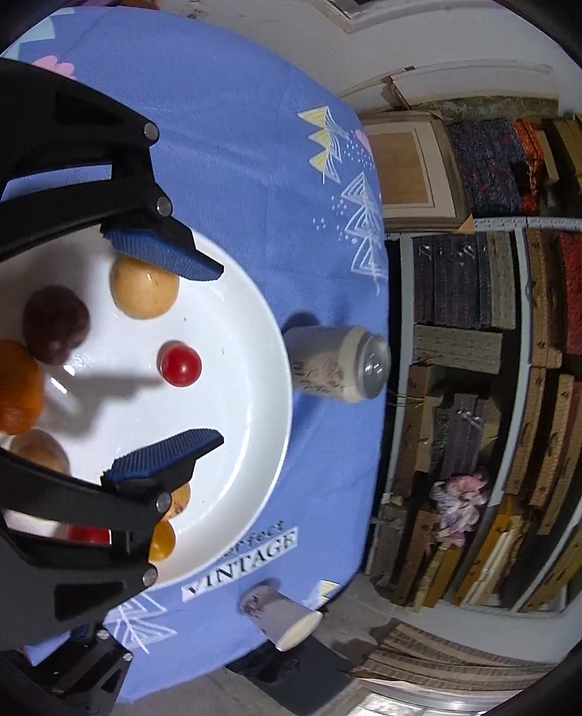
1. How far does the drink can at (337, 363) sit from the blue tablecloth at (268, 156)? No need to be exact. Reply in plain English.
~8 inches
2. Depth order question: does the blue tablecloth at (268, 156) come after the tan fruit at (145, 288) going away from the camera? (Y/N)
Y
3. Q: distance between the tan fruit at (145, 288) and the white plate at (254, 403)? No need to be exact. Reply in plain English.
They're about 5 inches apart.
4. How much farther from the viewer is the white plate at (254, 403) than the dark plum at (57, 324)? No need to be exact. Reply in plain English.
It's 5 inches deeper.
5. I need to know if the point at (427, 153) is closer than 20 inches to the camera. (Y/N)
N
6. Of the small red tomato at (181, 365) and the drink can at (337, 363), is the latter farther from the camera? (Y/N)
Y
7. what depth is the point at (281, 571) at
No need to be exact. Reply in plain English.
11 inches, roughly.
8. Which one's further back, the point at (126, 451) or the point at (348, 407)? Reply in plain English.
The point at (348, 407) is deeper.
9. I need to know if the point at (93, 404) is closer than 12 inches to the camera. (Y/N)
Y
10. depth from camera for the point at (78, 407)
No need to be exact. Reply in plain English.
Approximately 5 inches.
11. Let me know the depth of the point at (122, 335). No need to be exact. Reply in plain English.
Close to 6 inches.
